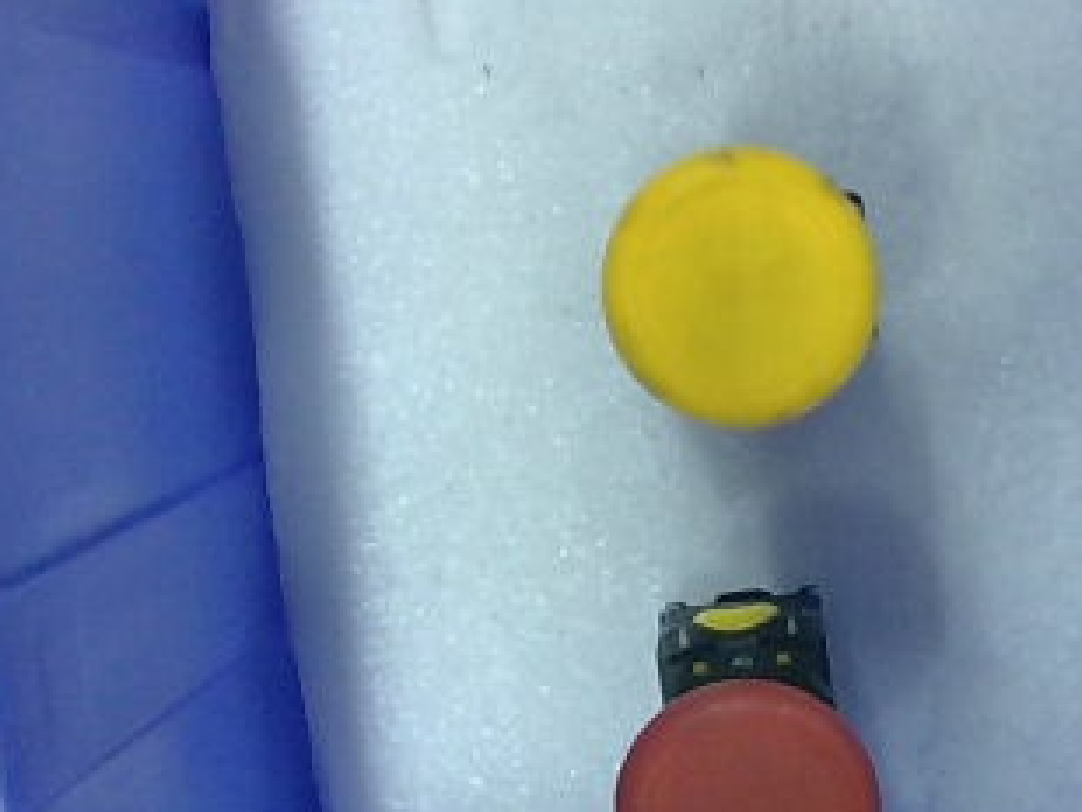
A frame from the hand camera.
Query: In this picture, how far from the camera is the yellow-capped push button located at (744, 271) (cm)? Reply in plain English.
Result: The yellow-capped push button located at (744, 271) lies at roughly 22.3 centimetres from the camera.
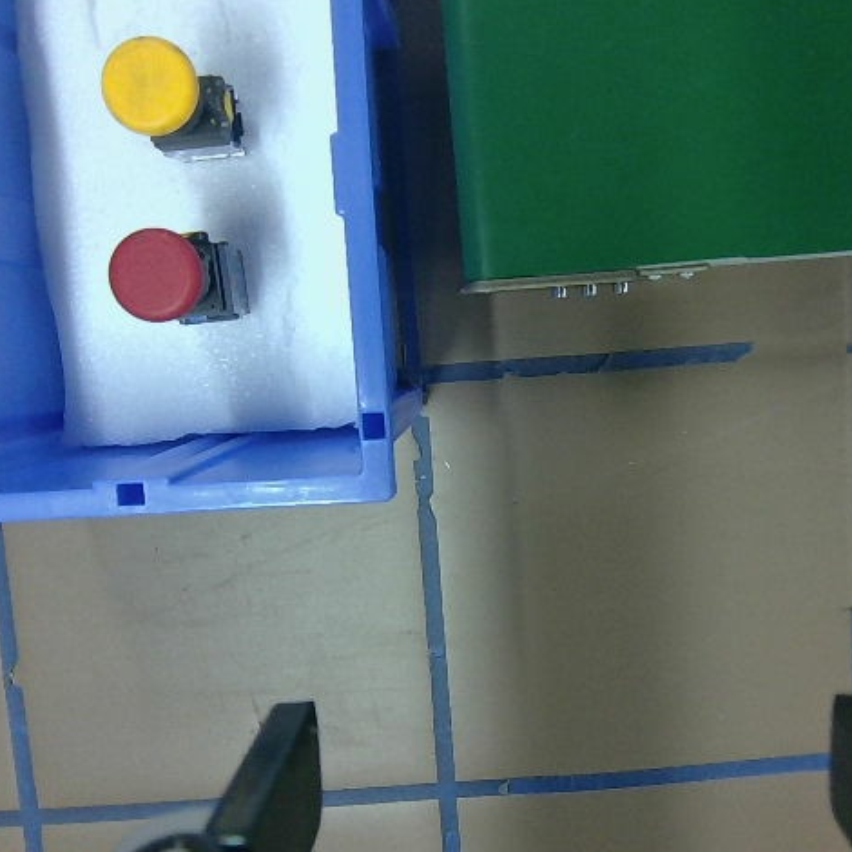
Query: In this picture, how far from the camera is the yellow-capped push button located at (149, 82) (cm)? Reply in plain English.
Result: The yellow-capped push button located at (149, 82) lies at roughly 34.0 centimetres from the camera.
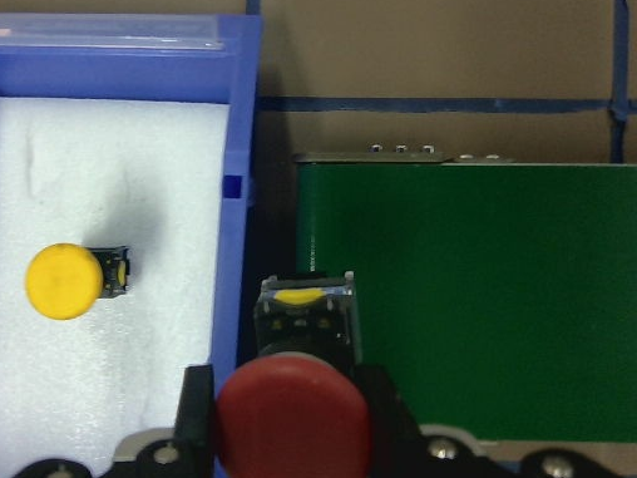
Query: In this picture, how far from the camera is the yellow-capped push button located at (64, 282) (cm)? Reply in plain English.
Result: The yellow-capped push button located at (64, 282) lies at roughly 29.1 centimetres from the camera.
